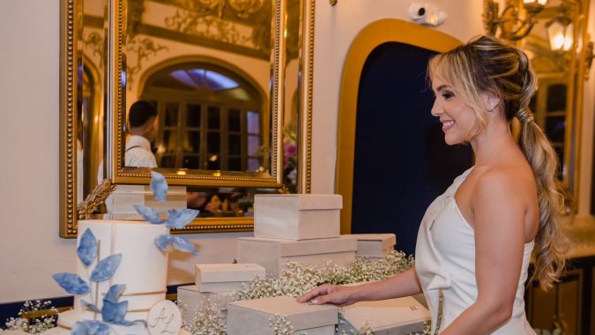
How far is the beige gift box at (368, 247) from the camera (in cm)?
279.1
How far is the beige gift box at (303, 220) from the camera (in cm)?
240.4
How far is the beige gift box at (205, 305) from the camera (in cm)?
206.2
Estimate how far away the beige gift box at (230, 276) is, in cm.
206.4
